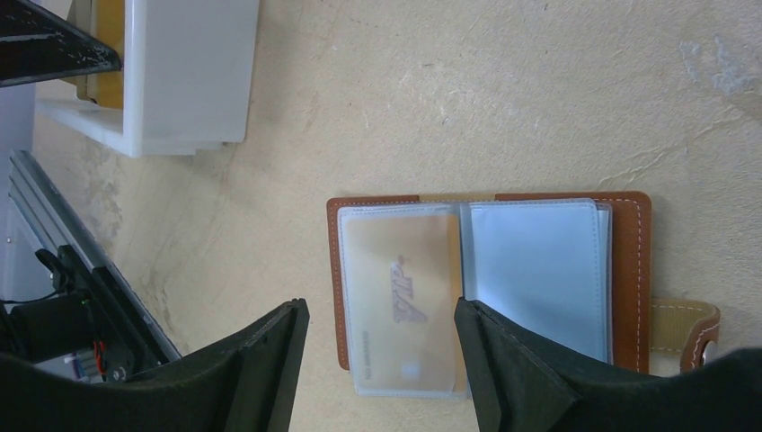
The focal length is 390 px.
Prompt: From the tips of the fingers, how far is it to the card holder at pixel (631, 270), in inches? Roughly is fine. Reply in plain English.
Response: The straight-line distance between the gripper tips and the card holder at pixel (631, 270) is 4 inches.

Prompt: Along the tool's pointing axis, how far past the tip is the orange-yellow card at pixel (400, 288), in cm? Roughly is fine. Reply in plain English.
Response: Projected onto the approach axis, the distance from the fingertips to the orange-yellow card at pixel (400, 288) comes to 2 centimetres.

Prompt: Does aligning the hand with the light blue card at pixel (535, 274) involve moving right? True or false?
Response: true

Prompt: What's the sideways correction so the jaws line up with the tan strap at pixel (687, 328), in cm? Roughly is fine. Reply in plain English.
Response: The sideways correction needed to align the end effector with the tan strap at pixel (687, 328) is 11 centimetres right.

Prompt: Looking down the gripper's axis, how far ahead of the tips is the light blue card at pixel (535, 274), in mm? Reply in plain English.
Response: The approach-axis offset between the TCP and the light blue card at pixel (535, 274) is 12 millimetres.

